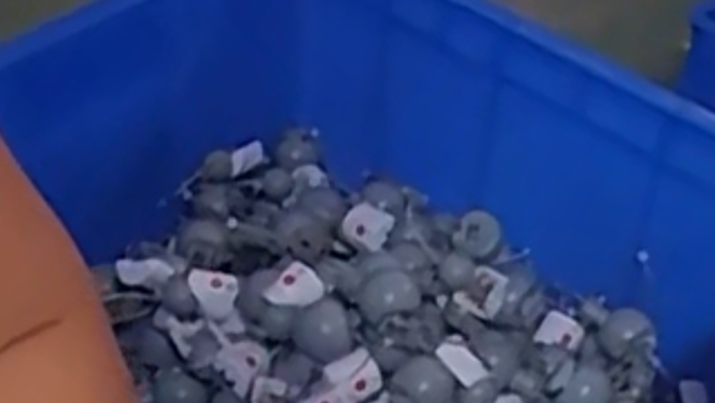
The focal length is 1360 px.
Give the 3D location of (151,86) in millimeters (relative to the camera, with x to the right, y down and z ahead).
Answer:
(-178, -100, 1182)

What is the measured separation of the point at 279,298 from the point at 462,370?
5.21 inches

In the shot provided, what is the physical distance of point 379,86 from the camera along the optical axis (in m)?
1.13

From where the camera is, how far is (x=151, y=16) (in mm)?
1161

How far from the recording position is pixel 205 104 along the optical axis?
3.806ft

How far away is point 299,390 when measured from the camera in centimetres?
81.8

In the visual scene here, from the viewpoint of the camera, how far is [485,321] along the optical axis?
34.29 inches

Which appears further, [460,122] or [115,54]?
[115,54]

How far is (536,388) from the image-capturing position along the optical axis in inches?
32.98

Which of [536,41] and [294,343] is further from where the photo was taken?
[536,41]

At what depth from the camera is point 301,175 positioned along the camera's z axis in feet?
3.59

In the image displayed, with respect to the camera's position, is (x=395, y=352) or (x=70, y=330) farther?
(x=395, y=352)

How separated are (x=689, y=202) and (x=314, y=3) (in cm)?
41.4

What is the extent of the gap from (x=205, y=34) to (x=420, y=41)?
19.2 cm

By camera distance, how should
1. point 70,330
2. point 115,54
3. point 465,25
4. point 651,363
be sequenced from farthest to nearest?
point 115,54 > point 465,25 > point 651,363 > point 70,330

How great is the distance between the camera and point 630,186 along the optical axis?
92.3 cm

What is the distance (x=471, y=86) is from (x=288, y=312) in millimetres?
273

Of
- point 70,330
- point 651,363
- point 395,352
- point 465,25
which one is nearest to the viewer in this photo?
point 70,330

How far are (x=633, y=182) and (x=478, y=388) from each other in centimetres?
19.3

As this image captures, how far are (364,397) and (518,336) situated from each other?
0.413 feet

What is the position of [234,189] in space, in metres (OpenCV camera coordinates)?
(-0.099, -0.010, 1.095)

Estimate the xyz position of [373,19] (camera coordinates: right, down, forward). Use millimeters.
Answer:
(13, -148, 1111)

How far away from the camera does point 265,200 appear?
109.7 centimetres
